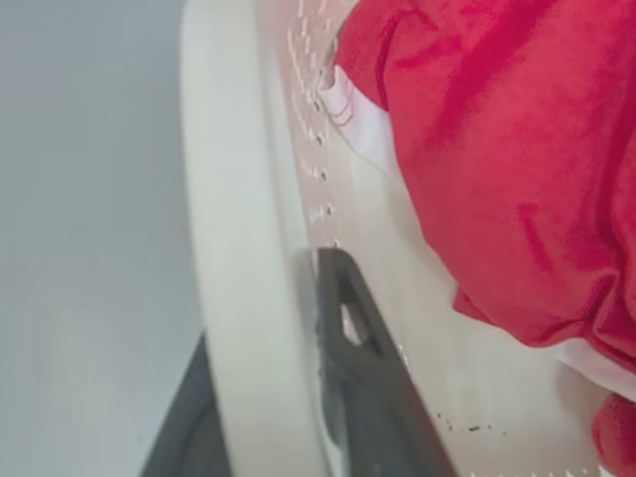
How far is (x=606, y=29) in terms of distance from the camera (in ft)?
0.61

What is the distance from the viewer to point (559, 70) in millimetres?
187

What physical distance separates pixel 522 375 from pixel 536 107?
9.4cm

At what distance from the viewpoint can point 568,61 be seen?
186mm

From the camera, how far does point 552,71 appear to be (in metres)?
0.19

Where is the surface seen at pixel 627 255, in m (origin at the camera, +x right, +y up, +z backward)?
(0.095, -0.005, -0.190)

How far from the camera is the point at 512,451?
0.22 meters

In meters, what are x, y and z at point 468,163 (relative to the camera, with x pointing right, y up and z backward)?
(0.047, 0.024, -0.191)

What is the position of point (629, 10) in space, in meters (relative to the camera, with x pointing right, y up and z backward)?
(0.096, 0.071, -0.184)

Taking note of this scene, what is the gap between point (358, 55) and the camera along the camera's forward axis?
19.0 cm

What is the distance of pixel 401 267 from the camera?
8.44 inches

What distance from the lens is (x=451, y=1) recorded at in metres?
0.18

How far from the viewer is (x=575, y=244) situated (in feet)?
0.65
